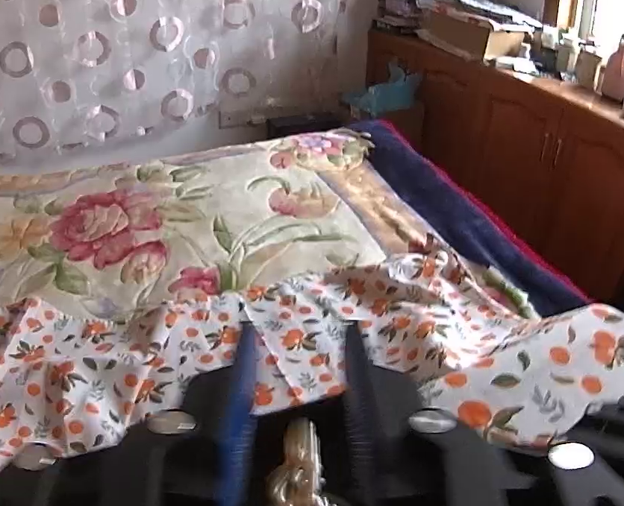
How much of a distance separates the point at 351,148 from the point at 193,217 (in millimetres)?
553

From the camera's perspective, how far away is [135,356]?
63.6 cm

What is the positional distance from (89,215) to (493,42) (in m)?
1.458

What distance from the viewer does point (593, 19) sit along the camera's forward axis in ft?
4.860

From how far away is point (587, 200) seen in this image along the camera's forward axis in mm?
1255

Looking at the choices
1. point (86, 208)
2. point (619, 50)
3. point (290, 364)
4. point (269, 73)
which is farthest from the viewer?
point (269, 73)

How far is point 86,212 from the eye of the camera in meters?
0.992

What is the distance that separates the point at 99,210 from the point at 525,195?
1.351 meters

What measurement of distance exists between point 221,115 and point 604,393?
1927mm

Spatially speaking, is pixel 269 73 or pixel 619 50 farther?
pixel 269 73

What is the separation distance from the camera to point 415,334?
654 millimetres

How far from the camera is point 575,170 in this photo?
4.166 ft

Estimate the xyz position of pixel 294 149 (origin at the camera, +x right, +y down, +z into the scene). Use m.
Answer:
(-0.050, -0.299, 1.305)

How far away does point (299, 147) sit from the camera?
4.294 feet

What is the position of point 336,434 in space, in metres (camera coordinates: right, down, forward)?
(0.015, 0.112, 0.268)

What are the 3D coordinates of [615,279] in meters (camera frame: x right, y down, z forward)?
(0.956, 0.101, 1.220)

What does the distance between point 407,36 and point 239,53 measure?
759 millimetres

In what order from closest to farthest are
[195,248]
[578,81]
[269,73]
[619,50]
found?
[195,248]
[619,50]
[578,81]
[269,73]

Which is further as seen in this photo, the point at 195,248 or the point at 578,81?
the point at 578,81

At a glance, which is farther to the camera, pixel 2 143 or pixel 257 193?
pixel 2 143

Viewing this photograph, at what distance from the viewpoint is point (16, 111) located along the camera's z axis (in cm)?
153.6

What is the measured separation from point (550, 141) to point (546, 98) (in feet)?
0.470

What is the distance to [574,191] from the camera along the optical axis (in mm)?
1298
